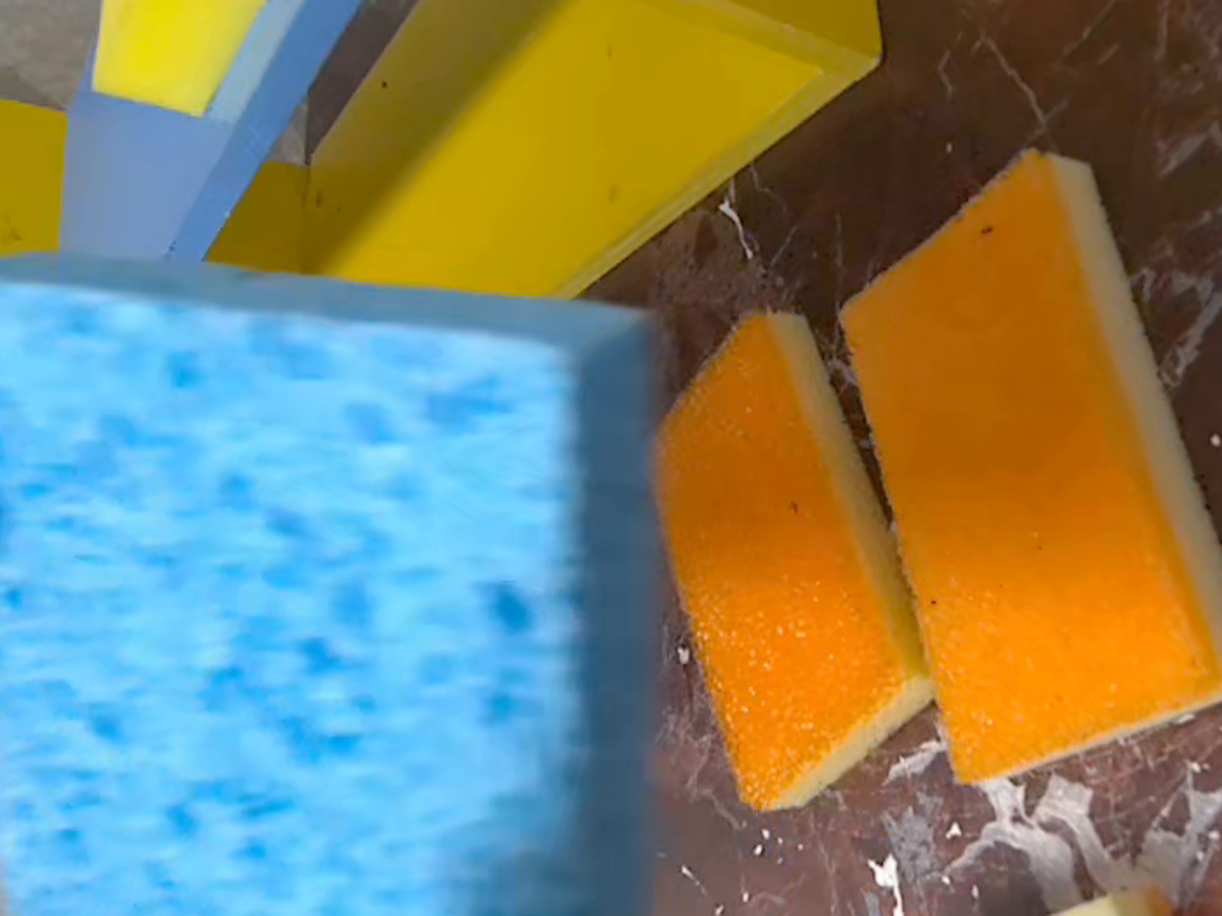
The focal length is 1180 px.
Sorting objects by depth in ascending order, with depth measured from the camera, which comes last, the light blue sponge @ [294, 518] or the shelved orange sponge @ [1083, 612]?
The shelved orange sponge.
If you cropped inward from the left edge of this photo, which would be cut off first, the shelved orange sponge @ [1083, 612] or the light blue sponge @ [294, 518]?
The light blue sponge.
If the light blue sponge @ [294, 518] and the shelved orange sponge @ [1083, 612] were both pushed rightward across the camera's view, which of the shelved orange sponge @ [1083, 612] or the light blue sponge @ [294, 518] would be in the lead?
The shelved orange sponge.
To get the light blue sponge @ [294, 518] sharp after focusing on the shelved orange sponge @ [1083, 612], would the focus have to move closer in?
Yes.
